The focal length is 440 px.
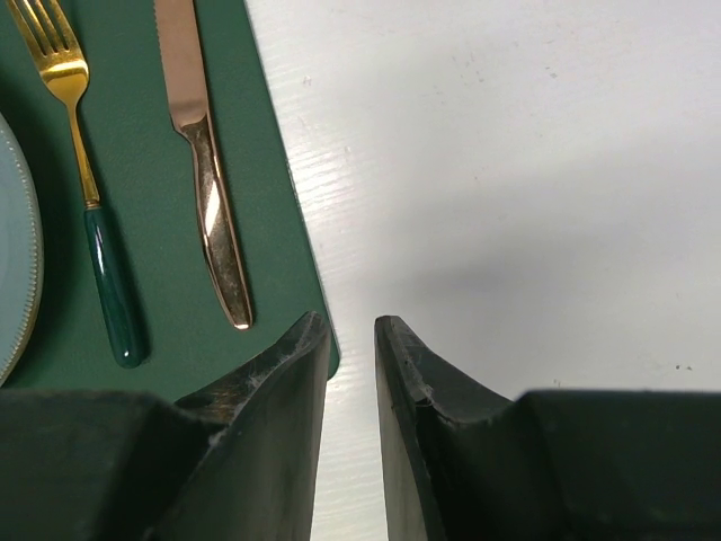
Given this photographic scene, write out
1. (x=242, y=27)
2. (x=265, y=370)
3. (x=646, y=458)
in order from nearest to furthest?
(x=646, y=458) → (x=265, y=370) → (x=242, y=27)

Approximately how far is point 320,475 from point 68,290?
16.3 centimetres

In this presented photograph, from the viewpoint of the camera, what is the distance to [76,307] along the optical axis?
226 millimetres

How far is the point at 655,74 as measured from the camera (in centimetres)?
20.7

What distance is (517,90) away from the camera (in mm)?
209

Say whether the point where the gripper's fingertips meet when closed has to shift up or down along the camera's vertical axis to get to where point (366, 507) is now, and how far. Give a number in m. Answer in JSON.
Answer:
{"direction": "down", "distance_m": 0.113}

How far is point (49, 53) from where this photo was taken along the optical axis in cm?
20.6

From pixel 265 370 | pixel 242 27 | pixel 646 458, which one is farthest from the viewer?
pixel 242 27

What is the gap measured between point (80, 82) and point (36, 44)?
24 millimetres

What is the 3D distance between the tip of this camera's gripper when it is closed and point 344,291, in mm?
74

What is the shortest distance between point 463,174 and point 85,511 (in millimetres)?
208

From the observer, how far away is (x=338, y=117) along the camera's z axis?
21.2cm

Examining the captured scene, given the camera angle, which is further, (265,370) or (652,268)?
(652,268)

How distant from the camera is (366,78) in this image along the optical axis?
21.0 centimetres

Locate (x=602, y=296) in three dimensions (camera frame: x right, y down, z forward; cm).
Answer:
(12.3, 1.5, 22.0)

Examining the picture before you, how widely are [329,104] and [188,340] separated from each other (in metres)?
0.138

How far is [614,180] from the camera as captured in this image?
0.699ft

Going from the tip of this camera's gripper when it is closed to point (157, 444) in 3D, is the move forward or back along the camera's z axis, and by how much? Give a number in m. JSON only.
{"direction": "back", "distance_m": 0.117}

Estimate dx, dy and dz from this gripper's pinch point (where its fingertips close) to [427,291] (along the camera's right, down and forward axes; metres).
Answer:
(0.037, -0.007, 0.072)

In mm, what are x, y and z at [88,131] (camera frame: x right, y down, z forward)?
(-132, -66, 214)

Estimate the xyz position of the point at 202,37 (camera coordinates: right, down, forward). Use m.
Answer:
(-0.074, -0.109, 0.208)

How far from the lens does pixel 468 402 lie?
0.074 metres

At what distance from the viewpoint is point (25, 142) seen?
0.216m

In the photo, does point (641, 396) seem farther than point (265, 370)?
No

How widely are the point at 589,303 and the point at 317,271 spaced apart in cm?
13.8

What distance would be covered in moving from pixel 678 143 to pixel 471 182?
101mm
